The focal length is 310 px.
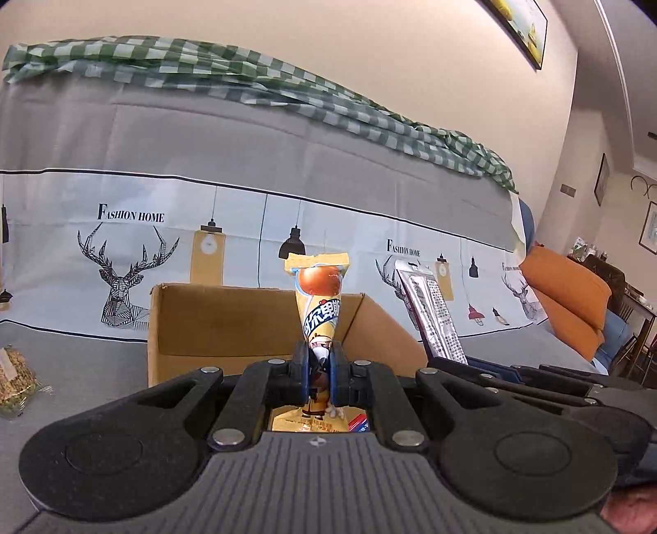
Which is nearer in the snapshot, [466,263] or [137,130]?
[137,130]

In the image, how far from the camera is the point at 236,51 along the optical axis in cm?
56.2

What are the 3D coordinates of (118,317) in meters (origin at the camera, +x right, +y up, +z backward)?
(-0.312, -0.065, -0.396)

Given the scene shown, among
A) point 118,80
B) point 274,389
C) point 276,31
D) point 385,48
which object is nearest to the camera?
point 274,389

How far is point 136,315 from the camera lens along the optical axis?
1.373 ft

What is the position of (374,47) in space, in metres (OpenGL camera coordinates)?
(0.161, 0.667, -0.699)

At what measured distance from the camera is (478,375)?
0.148m

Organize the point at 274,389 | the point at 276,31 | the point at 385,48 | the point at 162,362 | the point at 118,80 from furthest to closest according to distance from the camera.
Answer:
1. the point at 385,48
2. the point at 276,31
3. the point at 118,80
4. the point at 162,362
5. the point at 274,389

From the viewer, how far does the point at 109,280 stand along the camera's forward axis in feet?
1.405

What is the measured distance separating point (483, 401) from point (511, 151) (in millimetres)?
1485

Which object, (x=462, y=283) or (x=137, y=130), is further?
(x=462, y=283)

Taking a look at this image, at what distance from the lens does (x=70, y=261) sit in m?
0.385

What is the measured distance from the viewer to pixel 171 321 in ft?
1.046

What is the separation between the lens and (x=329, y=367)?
141mm

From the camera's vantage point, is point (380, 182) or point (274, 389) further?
point (380, 182)

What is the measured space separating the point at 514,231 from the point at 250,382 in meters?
1.358

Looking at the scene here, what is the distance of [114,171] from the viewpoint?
42.1 centimetres

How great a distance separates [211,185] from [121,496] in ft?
1.805

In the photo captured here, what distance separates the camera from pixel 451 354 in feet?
0.655

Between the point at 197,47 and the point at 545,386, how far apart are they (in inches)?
31.51

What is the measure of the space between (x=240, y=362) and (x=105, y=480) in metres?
0.356

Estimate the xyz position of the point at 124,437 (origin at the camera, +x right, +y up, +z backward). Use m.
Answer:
(-0.042, -0.035, -0.049)

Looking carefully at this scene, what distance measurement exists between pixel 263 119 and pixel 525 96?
1354mm
